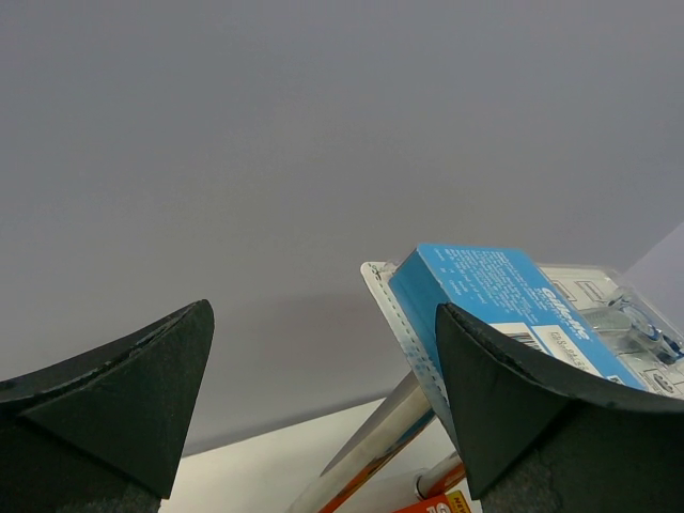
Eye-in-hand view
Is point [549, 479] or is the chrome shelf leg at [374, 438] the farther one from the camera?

The chrome shelf leg at [374, 438] is further away.

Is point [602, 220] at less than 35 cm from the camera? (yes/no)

No

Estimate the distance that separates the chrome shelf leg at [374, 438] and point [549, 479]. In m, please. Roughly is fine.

Looks like 0.17 m.

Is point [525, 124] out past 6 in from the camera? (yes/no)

Yes

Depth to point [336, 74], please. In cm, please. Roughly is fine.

That's 21 cm.

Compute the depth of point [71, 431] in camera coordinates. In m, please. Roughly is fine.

Close to 0.07 m.

